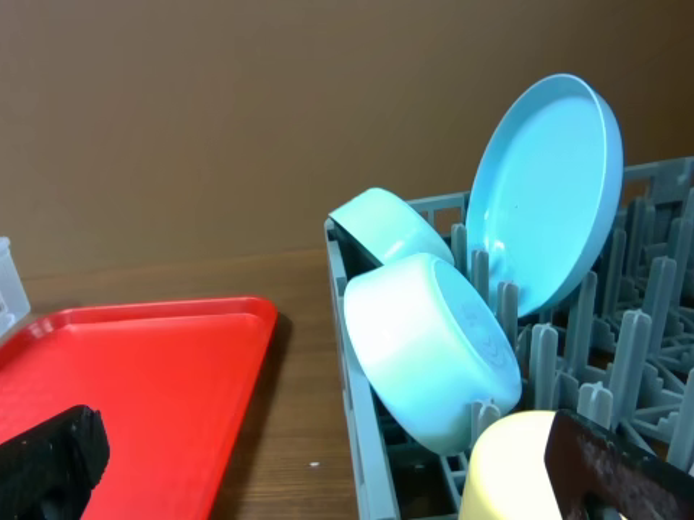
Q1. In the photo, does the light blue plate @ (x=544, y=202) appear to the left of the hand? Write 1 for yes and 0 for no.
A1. 0

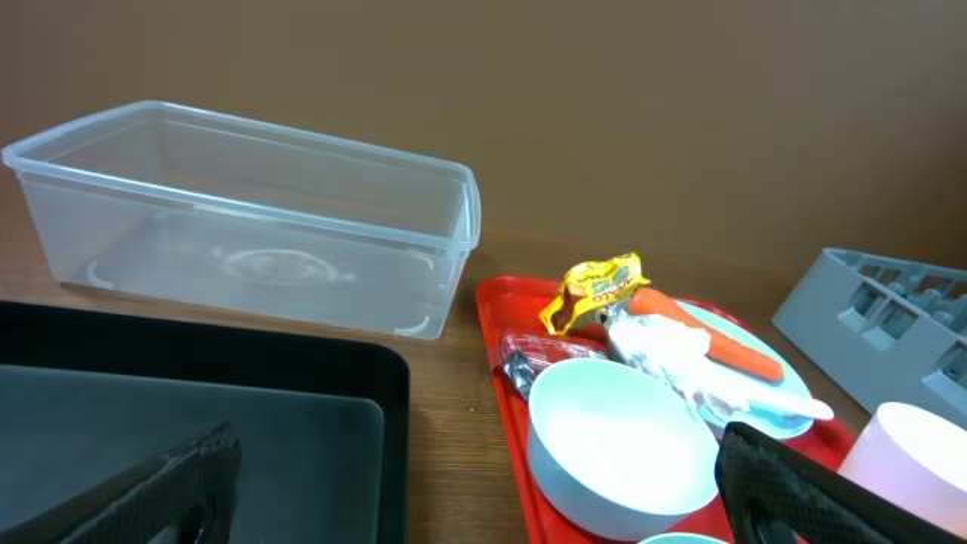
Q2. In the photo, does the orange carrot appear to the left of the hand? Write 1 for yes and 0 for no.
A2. 0

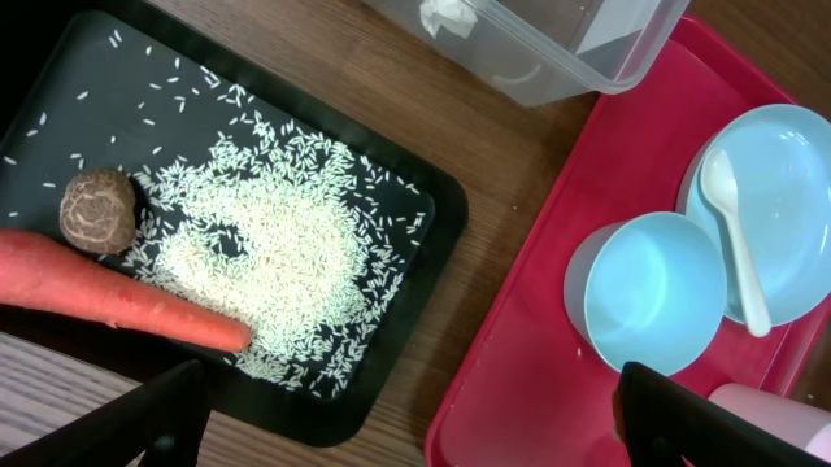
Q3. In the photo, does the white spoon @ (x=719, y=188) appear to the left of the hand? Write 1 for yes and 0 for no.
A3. 0

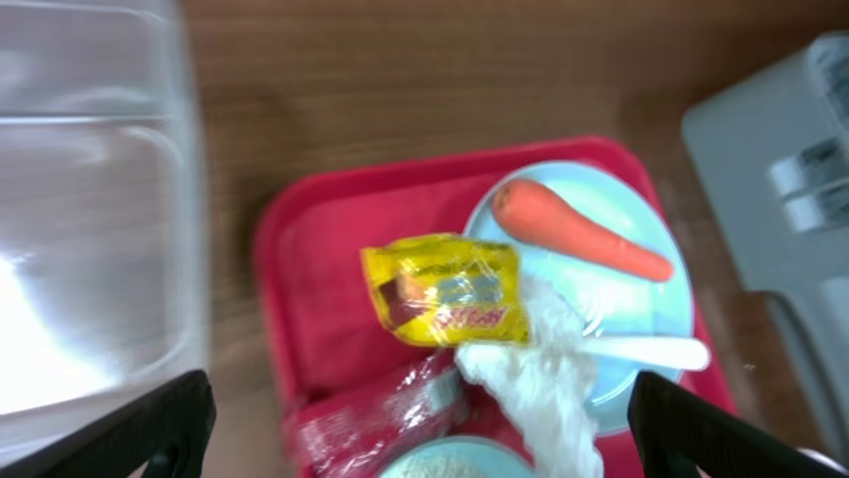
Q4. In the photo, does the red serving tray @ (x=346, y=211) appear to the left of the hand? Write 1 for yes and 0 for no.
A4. 1

